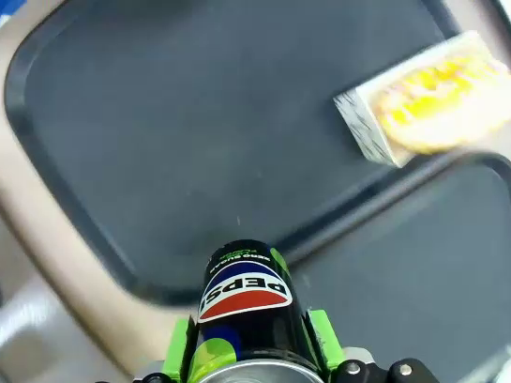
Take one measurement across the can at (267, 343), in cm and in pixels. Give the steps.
True size: about 4.1 cm
Opposite edges: (197, 343), (310, 343)
Size in pixels = 310 - 197 = 113 px
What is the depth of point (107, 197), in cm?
24.6
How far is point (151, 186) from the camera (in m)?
0.243
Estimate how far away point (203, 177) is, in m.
0.241
